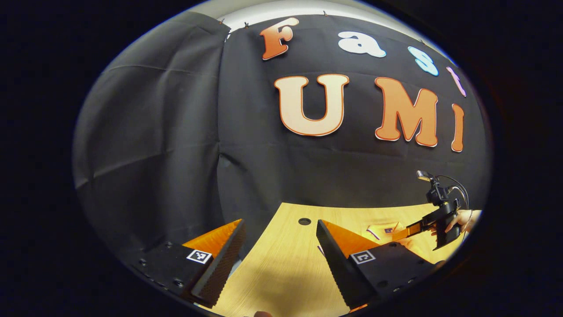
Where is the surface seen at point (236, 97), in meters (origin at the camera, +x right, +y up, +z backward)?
(-0.217, 0.347, -0.578)

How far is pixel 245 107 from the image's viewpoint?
1.959 ft

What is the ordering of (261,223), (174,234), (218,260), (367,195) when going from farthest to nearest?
(261,223) > (367,195) > (174,234) > (218,260)

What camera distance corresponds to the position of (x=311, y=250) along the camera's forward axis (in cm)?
37.6

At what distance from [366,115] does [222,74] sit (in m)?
0.72

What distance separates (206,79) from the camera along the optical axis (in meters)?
0.49

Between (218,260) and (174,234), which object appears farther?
(174,234)

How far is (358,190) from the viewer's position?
592 mm

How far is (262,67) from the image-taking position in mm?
561

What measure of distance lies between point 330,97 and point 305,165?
362 millimetres

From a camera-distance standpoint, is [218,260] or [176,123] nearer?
[218,260]

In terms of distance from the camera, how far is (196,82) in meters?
0.45

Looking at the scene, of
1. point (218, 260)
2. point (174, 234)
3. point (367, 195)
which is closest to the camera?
point (218, 260)

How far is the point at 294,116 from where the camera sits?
588 millimetres

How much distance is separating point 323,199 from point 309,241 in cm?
28.8

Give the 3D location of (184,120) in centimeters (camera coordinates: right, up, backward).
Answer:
(-40.0, 19.6, -45.0)

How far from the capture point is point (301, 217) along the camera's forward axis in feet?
1.89

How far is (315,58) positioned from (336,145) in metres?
0.47

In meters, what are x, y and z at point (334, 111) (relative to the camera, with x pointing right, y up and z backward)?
(0.214, 0.237, -0.515)

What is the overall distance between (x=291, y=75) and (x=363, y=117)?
0.38 metres

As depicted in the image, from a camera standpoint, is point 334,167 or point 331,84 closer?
point 331,84

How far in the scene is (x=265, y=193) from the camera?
2.305 feet

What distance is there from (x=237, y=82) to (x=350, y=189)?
2.639 ft
